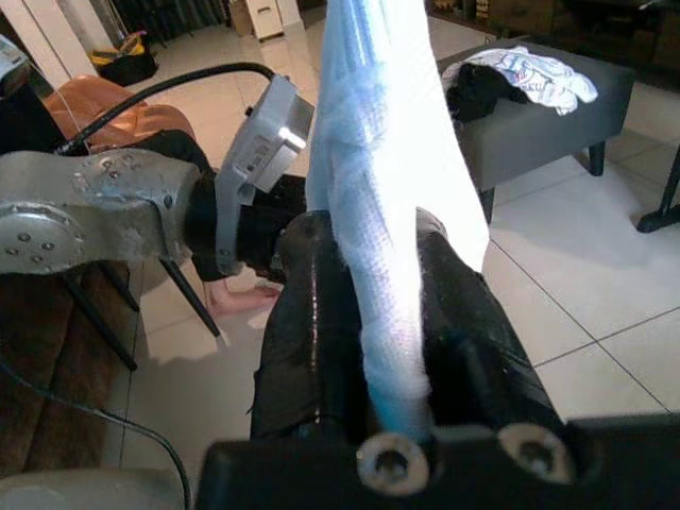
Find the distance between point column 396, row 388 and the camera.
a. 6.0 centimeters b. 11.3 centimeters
a
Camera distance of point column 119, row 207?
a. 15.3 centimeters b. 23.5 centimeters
b
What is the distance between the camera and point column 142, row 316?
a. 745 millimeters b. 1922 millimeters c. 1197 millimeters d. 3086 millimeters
c
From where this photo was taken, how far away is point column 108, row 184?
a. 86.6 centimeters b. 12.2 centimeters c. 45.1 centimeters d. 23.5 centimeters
d
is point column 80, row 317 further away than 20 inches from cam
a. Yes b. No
a
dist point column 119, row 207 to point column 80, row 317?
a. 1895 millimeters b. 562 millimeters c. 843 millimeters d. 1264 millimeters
c
